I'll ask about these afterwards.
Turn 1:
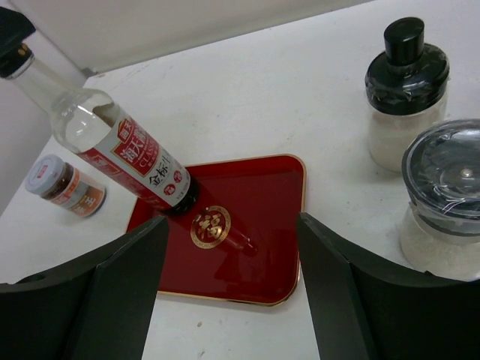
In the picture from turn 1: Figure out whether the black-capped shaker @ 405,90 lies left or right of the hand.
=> Right
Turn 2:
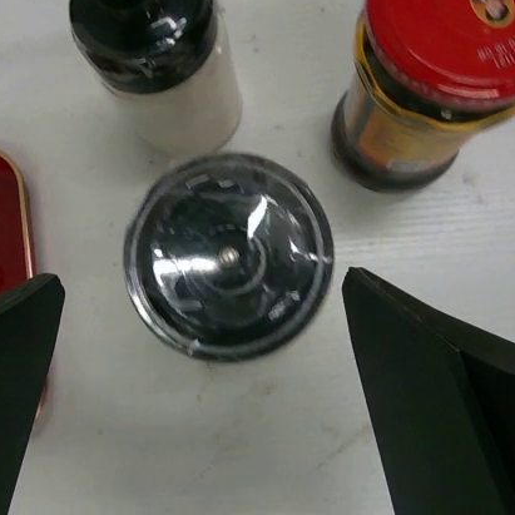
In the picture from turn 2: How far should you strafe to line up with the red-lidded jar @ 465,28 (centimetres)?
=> 7.9 cm to the right
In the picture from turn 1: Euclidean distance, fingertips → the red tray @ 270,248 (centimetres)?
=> Around 17.4 cm
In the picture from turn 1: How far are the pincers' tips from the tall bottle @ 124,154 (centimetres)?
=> Around 18.4 cm
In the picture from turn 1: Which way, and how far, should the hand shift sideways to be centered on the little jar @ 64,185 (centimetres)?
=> 24.5 cm to the left
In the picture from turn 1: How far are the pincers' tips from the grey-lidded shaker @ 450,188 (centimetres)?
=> Around 11.4 cm
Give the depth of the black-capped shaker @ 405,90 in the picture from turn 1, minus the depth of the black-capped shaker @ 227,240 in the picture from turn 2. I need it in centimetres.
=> 6.7 cm
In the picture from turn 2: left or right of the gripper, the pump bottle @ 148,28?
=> Left
